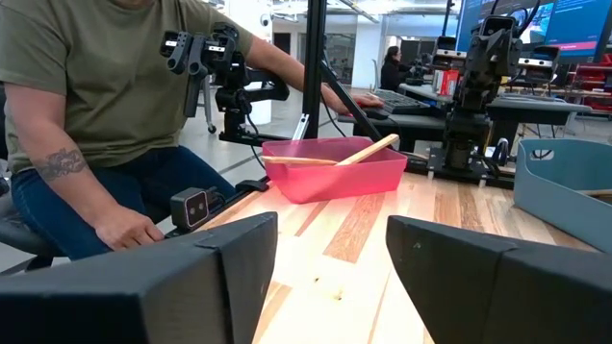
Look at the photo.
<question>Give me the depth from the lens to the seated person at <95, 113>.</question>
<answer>Maybe 649 millimetres.</answer>
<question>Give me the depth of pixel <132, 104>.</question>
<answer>Maybe 688 millimetres.</answer>
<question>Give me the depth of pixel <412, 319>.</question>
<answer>Maybe 311 millimetres.</answer>
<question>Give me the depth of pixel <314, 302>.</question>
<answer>Maybe 327 millimetres.</answer>
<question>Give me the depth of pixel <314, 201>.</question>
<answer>Maybe 558 millimetres.</answer>
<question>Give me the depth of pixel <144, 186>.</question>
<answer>Maybe 757 millimetres.</answer>
